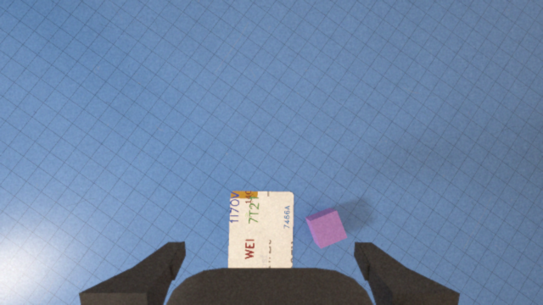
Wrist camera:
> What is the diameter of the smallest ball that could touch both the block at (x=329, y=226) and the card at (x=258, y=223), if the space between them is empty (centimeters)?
roughly 1.1 centimetres
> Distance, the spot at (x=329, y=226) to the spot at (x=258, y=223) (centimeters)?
roughly 6.0 centimetres
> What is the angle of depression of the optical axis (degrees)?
roughly 84 deg
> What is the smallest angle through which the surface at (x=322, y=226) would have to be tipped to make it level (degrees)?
roughly 0 deg
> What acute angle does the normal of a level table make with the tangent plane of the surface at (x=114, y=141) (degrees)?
roughly 90 deg
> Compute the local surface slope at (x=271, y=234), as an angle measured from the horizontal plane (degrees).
roughly 0 deg
